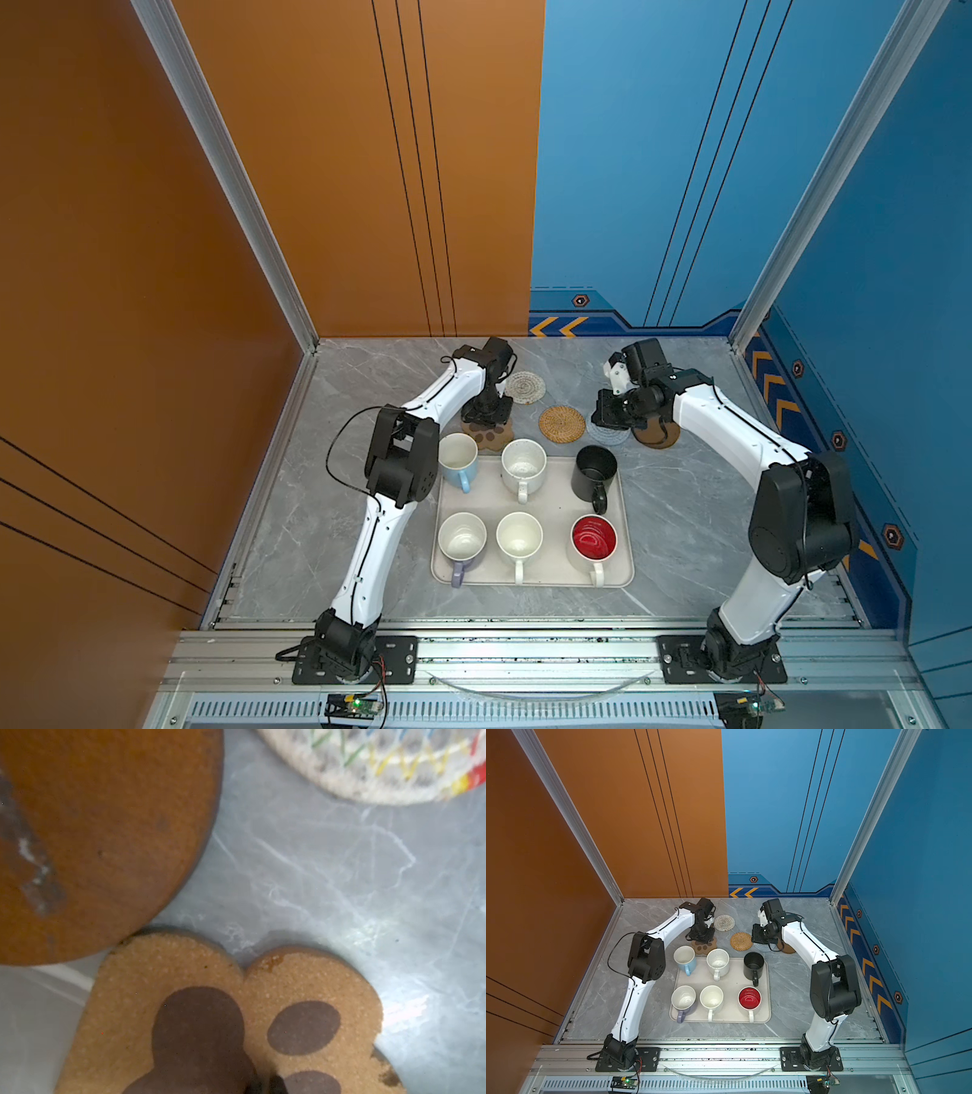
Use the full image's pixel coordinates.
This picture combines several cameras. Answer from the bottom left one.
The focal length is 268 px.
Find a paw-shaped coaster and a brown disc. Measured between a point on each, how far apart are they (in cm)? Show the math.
Paw-shaped coaster: at (225, 1056), depth ≈ 9.2 cm
Brown disc: at (38, 820), depth ≈ 6.4 cm
Difference across the image ≈ 7.5 cm
Depth difference = 9.2 − 6.4 = 2.8 cm
Distance = √(difference across the image² + depth difference²) = √(7.5² + 2.8²) = 8.0 cm
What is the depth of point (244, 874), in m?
0.08
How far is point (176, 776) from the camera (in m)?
0.06
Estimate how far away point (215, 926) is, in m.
0.09
